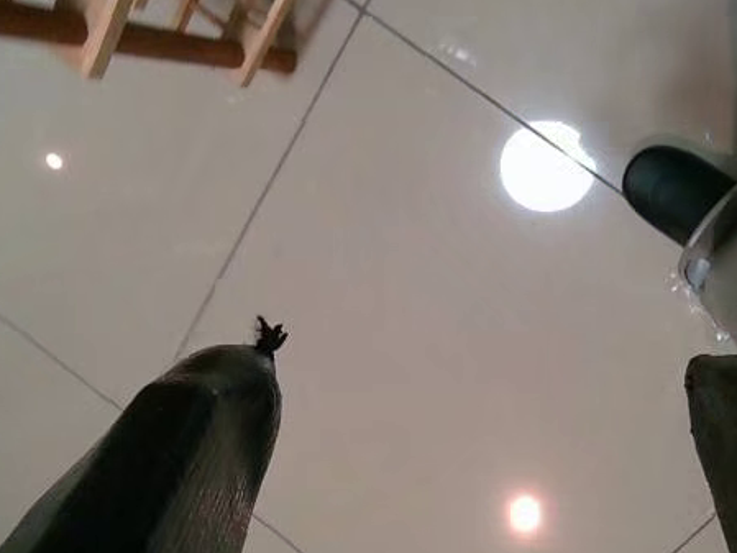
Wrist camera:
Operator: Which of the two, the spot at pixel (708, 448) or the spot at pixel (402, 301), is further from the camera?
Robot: The spot at pixel (402, 301).
